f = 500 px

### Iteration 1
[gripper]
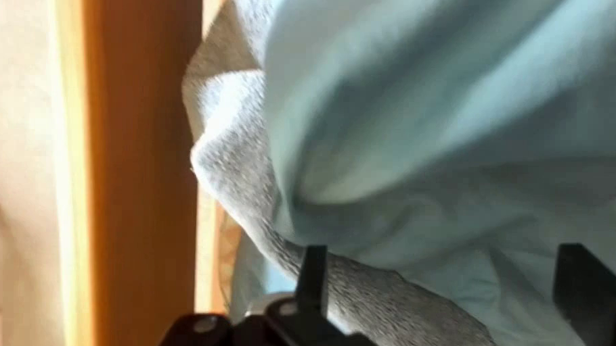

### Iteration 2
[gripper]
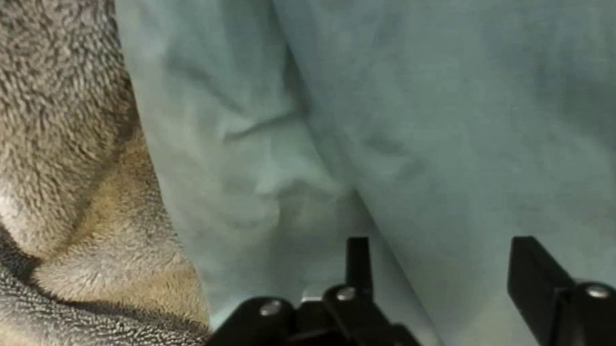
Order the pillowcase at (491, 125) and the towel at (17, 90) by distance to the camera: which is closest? the towel
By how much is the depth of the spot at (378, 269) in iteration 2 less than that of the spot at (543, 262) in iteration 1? 10.7 cm
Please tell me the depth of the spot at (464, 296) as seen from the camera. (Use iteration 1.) 30.9 cm
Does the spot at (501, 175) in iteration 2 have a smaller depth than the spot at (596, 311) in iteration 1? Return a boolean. false
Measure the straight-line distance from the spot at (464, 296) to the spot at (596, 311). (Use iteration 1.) 18.7 cm
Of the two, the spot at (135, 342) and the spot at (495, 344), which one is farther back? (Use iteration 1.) the spot at (135, 342)
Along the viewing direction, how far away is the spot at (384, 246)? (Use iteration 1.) 27.5 cm
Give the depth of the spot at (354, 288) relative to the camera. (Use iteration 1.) 27.6 cm
